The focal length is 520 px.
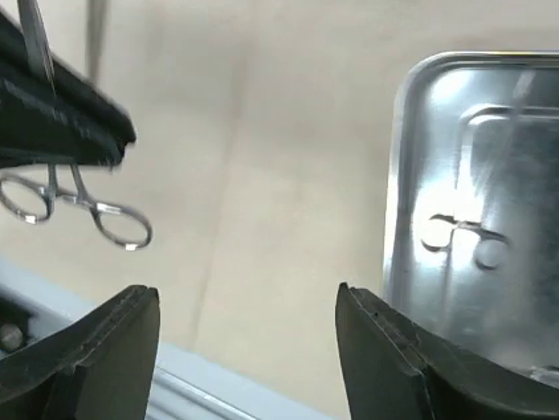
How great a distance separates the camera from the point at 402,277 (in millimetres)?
363

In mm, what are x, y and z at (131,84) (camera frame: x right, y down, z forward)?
(-118, -101, 413)

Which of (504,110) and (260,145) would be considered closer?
(504,110)

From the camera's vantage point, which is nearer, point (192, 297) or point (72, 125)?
point (72, 125)

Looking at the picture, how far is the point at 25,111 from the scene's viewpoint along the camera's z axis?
14.5 cm

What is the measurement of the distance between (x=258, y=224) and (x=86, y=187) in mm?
171

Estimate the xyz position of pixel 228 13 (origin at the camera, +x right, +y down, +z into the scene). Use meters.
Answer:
(-0.036, -0.137, 0.367)

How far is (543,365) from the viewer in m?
0.35

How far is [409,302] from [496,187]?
3.86 inches

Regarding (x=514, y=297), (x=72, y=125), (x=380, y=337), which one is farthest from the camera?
(x=514, y=297)

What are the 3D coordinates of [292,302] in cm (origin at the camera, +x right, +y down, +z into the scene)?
(0.9, 7.3, 40.8)

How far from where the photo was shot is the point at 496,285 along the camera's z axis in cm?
34.5

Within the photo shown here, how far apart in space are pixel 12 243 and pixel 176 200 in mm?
217

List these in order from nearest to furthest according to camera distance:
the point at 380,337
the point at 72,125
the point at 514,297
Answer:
the point at 380,337, the point at 72,125, the point at 514,297

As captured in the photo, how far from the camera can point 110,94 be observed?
0.42 m

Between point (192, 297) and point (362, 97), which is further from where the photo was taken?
point (192, 297)

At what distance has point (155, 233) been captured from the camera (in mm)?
442

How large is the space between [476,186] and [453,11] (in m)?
0.11

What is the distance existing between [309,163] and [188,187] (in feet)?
0.34

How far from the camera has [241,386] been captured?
17.77 inches

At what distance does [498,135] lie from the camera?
322mm

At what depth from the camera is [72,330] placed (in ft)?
0.33

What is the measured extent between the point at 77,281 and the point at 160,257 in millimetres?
110
